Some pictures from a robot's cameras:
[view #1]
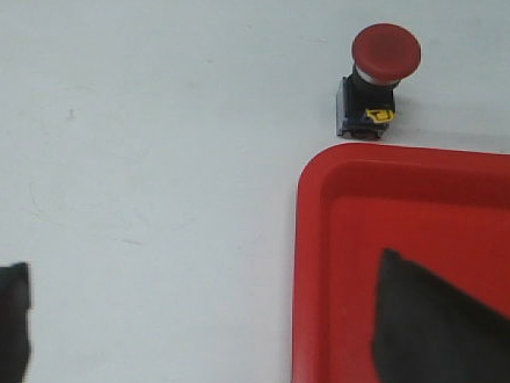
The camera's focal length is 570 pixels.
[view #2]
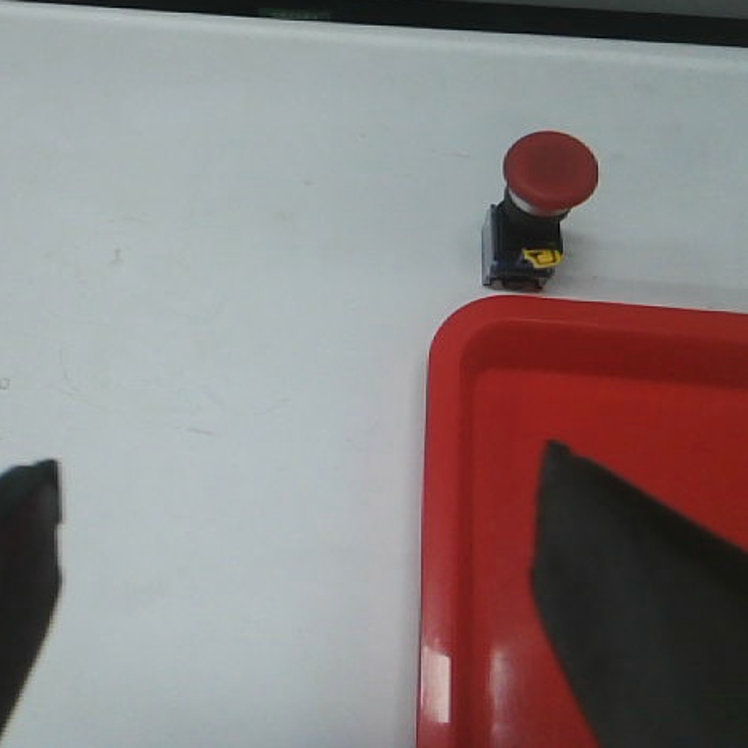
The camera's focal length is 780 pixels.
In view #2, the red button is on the right.
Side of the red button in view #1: right.
